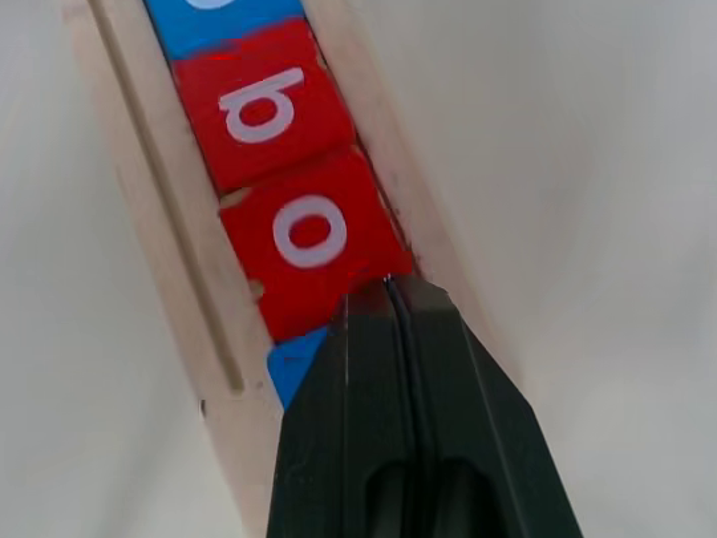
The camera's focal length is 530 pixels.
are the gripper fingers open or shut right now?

They're shut, with the tips together.

Need depth of the spot at pixel [345, 182] from the camera. Reply in plain English.

The spot at pixel [345, 182] sits 10.3 centimeters from the camera.

Distance of the spot at pixel [162, 75] from the lens? Reply in plain English.

Looking through the camera, the spot at pixel [162, 75] is about 10.8 centimeters away.

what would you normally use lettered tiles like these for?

They're normally used for learning letters and spelling words.

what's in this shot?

A dark gripper reaches over a light wooden tray holding a row of red and blue tiles with white letters, on a pale surface.

How far from the camera would you say the blue block at [294, 364] is? Reply in plain English.

Measured from the camera, the blue block at [294, 364] is 9.8 centimeters away.

